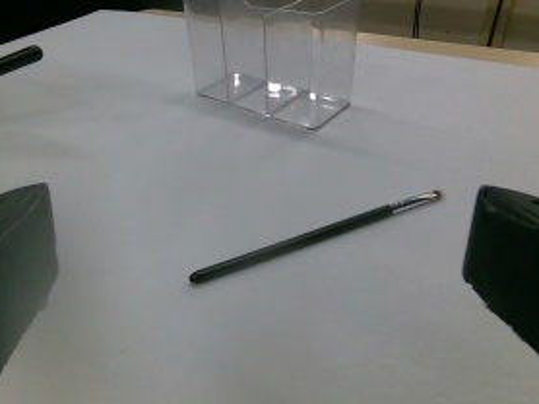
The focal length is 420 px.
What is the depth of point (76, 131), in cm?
34.7
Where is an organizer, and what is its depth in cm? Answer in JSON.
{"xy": [270, 12], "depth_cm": 28.2}
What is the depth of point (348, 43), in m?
0.30
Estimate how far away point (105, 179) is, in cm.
28.4
